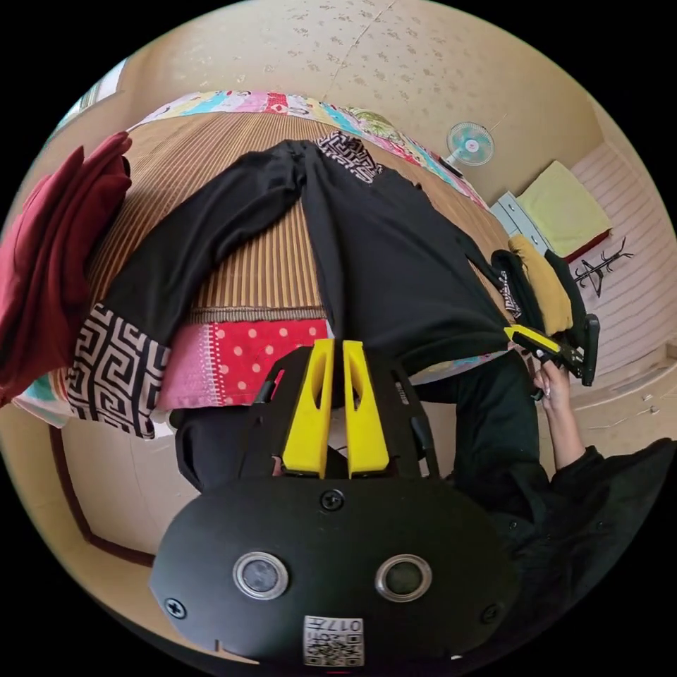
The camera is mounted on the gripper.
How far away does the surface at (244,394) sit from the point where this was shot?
17.9cm

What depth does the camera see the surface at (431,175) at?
73.0cm

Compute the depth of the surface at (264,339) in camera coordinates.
19.7cm

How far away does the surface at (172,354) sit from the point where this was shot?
15.5cm

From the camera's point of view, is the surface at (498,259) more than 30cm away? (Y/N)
Y

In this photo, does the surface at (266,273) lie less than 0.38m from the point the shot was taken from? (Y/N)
Y

